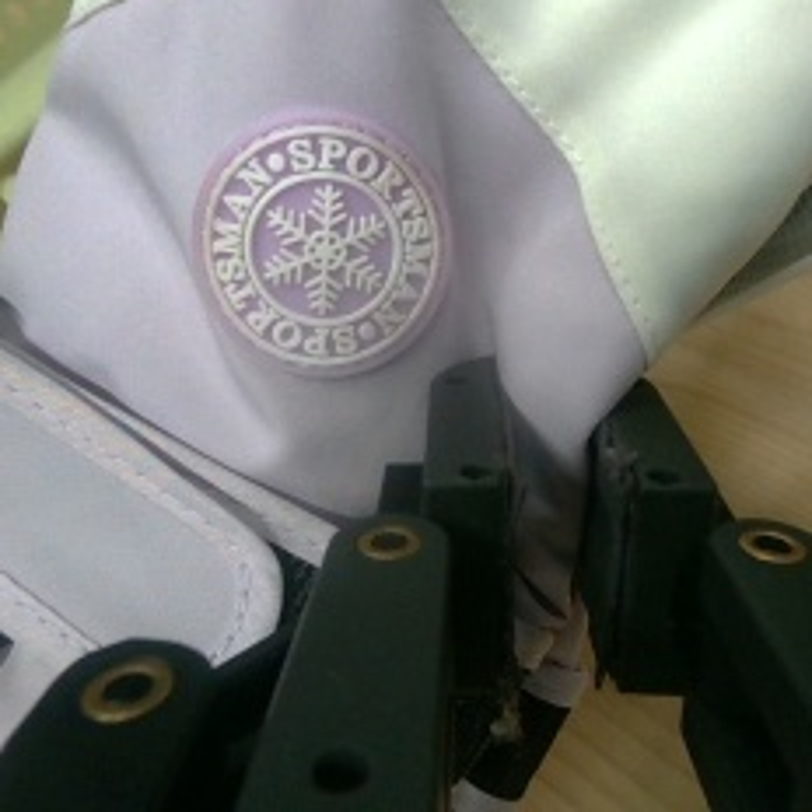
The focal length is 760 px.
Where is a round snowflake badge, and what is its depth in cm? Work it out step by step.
Pixel: (323, 243)
Endpoints: (252, 142), (388, 346)
Size in pixels = sqrt((388 - 252)**2 + (346 - 142)**2) = 245 px
Physical size ~ 2.8 cm
Depth = focal length * physical size / size in pixels = 760 * 2.8 / 245 = 8.7 cm
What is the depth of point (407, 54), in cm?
8.4
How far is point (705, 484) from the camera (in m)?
0.077
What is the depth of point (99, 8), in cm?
8.6
